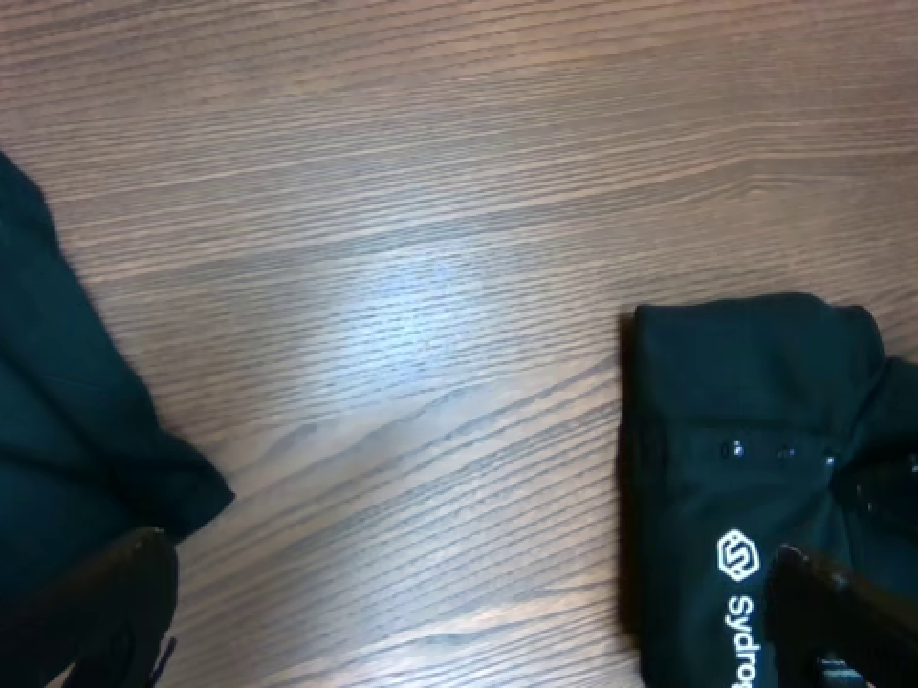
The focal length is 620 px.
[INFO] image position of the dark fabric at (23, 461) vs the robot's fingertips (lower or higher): higher
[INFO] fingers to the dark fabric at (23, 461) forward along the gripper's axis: 0.154 m
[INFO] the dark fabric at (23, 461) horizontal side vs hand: left
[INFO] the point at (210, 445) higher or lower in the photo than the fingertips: higher
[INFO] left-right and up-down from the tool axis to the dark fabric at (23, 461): left by 0.203 m, down by 0.096 m
